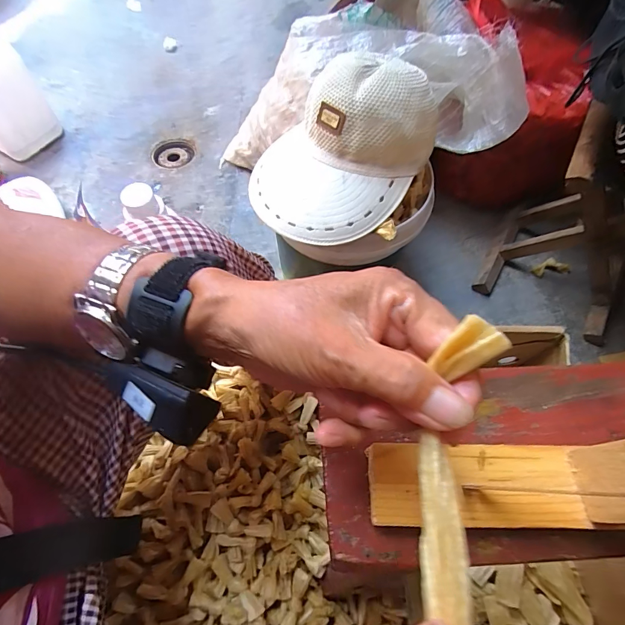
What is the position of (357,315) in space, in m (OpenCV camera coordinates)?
(0.020, 0.001, 0.171)

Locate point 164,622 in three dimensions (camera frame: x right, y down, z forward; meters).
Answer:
(-0.174, 0.361, 0.432)

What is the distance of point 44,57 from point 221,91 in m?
0.60

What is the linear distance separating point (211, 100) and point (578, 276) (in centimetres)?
105.2

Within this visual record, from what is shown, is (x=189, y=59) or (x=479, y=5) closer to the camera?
(x=479, y=5)

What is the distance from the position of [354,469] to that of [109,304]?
177mm

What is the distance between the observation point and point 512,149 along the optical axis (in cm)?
75.9

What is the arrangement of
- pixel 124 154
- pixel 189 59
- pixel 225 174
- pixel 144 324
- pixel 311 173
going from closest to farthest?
pixel 144 324, pixel 311 173, pixel 225 174, pixel 124 154, pixel 189 59

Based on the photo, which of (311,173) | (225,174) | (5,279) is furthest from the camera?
(225,174)

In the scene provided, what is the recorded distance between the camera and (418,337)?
0.17 m

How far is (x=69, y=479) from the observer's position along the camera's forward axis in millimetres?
309

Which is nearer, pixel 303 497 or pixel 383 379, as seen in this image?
pixel 383 379

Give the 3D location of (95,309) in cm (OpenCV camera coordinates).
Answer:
(-11.9, -0.1, 20.2)

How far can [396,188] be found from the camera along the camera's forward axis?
52.2 centimetres

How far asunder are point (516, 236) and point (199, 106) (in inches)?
36.80

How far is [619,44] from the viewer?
460 millimetres

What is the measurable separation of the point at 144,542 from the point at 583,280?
92.6 centimetres

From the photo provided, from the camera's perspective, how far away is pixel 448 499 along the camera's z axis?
15.2cm

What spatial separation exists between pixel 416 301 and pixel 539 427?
0.535 feet

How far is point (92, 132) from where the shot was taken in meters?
1.06

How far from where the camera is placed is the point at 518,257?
2.627ft

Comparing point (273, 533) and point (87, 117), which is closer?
point (273, 533)

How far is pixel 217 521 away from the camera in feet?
1.50
